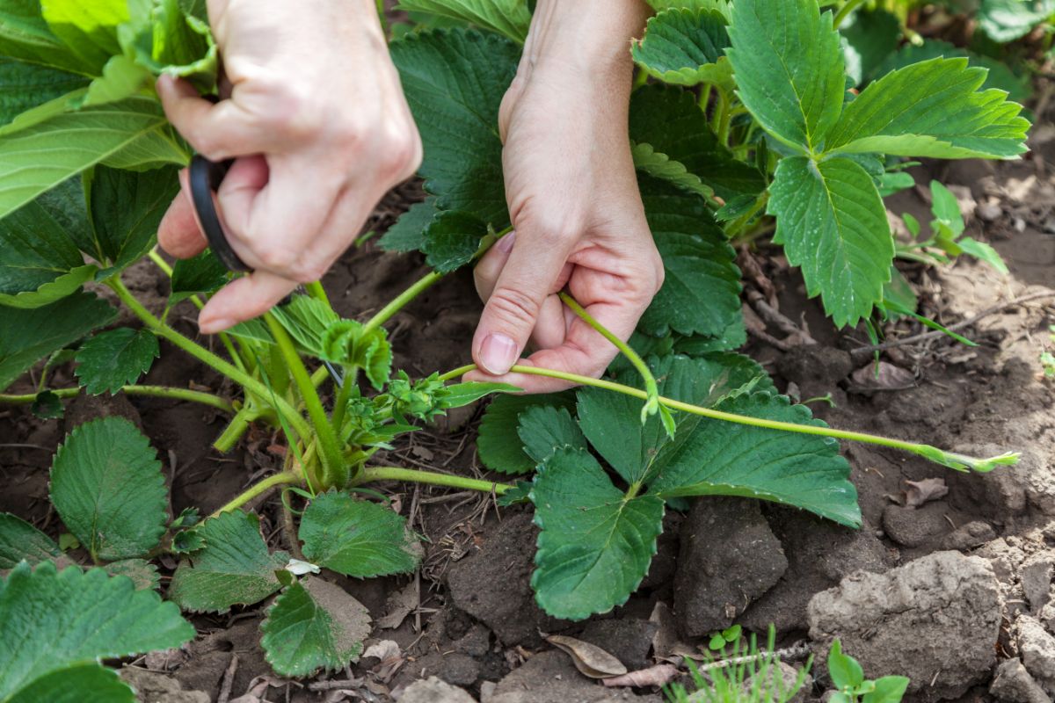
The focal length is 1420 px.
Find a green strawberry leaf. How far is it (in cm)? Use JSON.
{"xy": [930, 115], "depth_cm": 71.8}
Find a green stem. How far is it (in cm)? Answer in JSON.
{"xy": [774, 423], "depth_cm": 70.6}
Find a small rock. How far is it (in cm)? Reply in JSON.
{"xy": [723, 563], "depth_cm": 69.7}
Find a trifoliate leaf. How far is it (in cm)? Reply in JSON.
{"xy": [758, 460], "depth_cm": 71.4}
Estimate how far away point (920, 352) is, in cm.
85.2
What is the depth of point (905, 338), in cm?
85.5
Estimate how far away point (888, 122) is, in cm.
72.2
